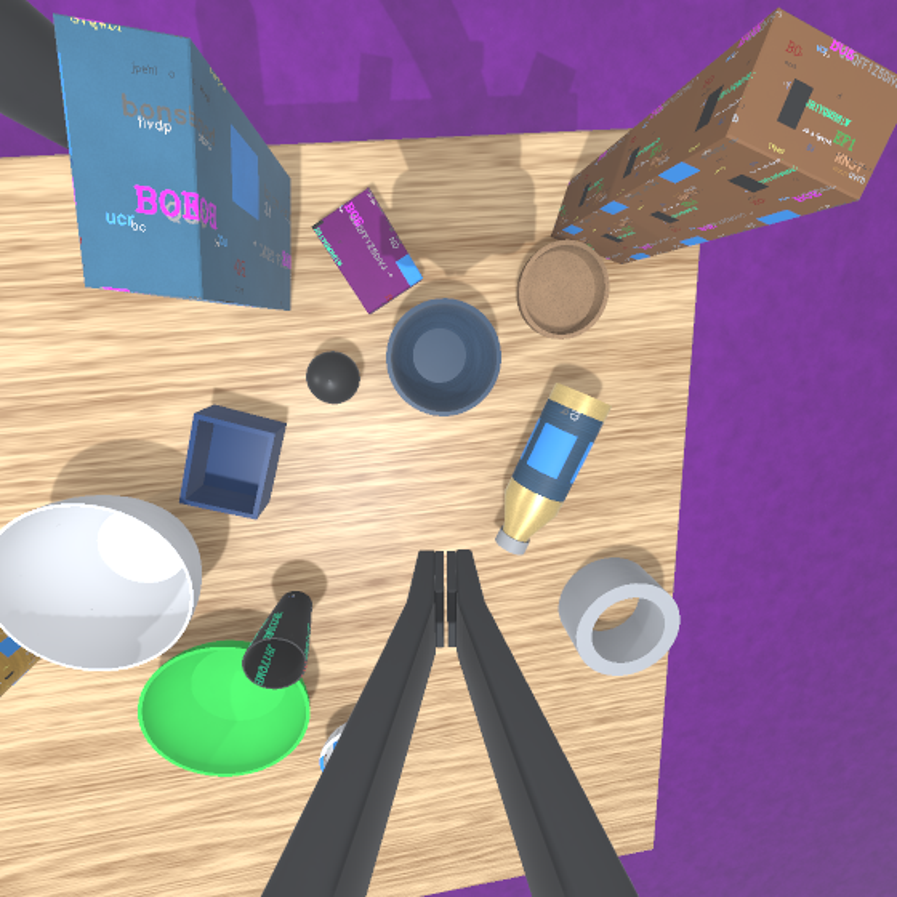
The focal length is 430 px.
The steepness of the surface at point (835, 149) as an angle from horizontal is 0 deg.
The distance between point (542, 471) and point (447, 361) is 12.6 cm.
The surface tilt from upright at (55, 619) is 19 deg.
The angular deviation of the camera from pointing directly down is 17 deg.
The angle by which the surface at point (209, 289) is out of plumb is 1 deg.
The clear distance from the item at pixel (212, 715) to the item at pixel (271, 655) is 1.0 cm.
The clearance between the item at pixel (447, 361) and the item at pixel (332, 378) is 2.6 cm.
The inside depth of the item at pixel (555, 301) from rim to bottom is 1.5 cm.
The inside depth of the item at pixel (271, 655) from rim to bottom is 7.3 cm.
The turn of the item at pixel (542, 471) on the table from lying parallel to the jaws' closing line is 67 deg.
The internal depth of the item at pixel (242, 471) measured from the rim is 3.5 cm.
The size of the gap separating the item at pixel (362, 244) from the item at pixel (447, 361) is 1.8 cm.
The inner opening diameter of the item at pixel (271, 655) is 4.8 cm.
